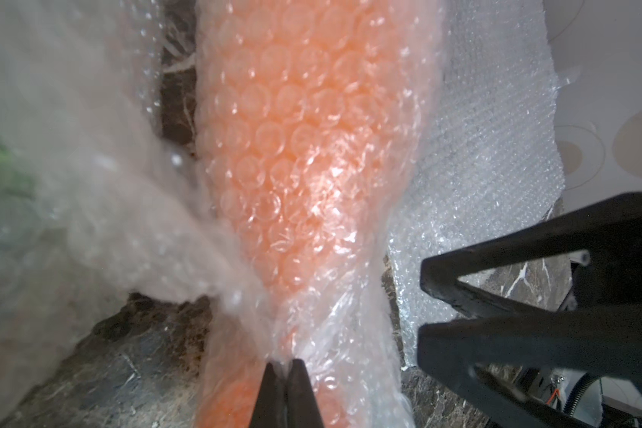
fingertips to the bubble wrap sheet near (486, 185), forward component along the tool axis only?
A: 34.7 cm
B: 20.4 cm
B
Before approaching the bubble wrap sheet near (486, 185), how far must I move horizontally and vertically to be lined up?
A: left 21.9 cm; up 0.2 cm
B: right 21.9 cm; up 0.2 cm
B
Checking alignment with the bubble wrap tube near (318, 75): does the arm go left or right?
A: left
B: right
B
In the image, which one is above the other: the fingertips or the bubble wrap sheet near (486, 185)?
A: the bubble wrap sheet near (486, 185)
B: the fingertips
A
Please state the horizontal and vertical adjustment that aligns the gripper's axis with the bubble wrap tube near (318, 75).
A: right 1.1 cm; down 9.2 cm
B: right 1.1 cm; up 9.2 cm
B
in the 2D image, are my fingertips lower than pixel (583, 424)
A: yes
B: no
B
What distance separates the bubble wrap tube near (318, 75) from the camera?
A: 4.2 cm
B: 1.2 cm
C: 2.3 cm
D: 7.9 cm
D
